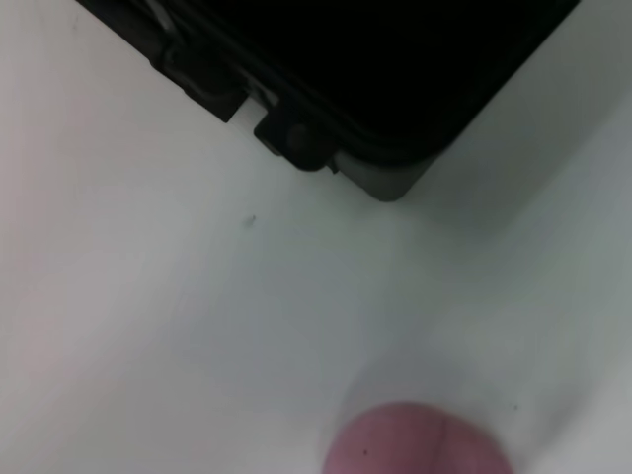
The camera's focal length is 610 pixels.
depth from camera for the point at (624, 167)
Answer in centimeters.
23.7 cm.
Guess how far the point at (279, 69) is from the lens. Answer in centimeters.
Around 15.4 cm.
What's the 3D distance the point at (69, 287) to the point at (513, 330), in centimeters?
approx 18.0 cm
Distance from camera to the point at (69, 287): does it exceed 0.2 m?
yep
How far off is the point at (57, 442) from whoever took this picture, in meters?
The depth is 0.253 m.
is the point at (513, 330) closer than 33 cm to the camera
yep
